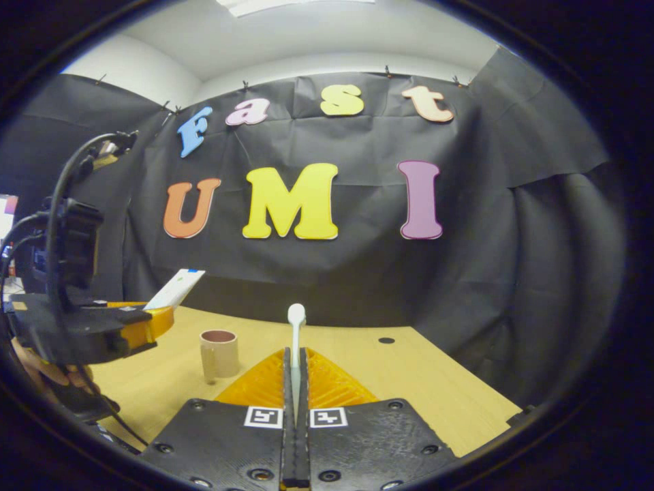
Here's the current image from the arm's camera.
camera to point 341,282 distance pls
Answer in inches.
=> 29.4
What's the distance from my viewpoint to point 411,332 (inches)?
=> 26.7
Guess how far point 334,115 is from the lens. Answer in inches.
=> 31.7
